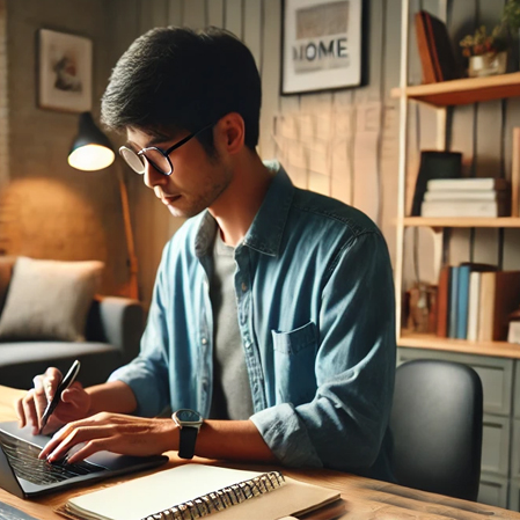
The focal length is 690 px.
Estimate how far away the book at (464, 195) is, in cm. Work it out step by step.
Edges: (423, 196), (505, 195)
Physical size ≈ 30.2 cm
Size in pixels = sqrt((505 - 423)^2 + (196 - 195)^2) = 82 px
Depth = focal length * physical size / size in pixels = 690 * 30.2 / 82 = 254.1 cm
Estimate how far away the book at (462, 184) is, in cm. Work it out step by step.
Edges: (426, 184), (508, 184)
Physical size ≈ 30.0 cm
Size in pixels = 508 - 426 = 82 px
Depth = focal length * physical size / size in pixels = 690 * 30.0 / 82 = 252.4 cm
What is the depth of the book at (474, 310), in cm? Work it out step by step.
Edges: (475, 271), (472, 341)
Physical size ≈ 25.4 cm
Size in pixels = sqrt((475 - 472)^2 + (341 - 271)^2) = 70 px
Depth = focal length * physical size / size in pixels = 690 * 25.4 / 70 = 250.4 cm
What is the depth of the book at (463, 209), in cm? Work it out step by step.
Edges: (421, 208), (505, 208)
Physical size ≈ 31.1 cm
Size in pixels = 505 - 421 = 84 px
Depth = focal length * physical size / size in pixels = 690 * 31.1 / 84 = 255.5 cm
